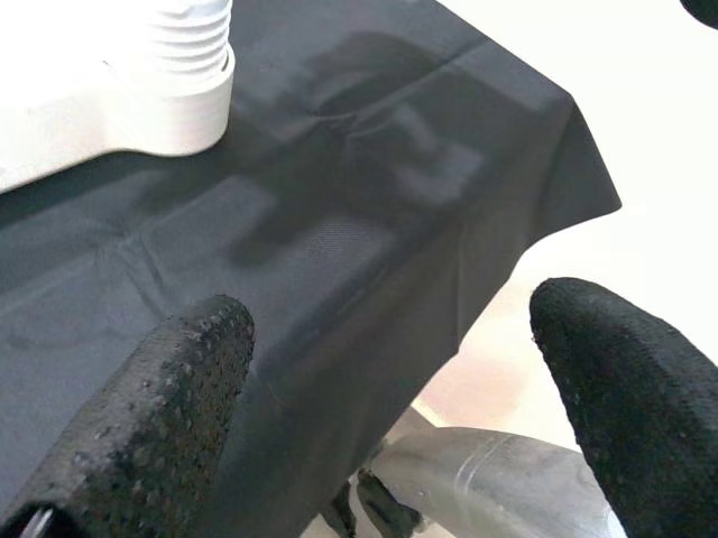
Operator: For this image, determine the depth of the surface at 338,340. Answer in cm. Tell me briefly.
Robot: It's 20.4 centimeters away.
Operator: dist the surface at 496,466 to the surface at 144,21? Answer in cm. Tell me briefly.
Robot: Around 35.8 centimeters, point to point.
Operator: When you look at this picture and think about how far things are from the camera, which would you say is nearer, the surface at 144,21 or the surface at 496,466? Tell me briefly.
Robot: the surface at 144,21
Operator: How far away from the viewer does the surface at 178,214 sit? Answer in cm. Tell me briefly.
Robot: I'd say 20.8 centimeters.
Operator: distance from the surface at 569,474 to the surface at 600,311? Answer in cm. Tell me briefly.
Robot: Roughly 28.2 centimeters.
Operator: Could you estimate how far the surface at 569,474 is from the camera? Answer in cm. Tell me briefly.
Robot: It's roughly 31.1 centimeters from the lens.
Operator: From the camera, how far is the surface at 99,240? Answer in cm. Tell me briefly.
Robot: That's 19.3 centimeters.
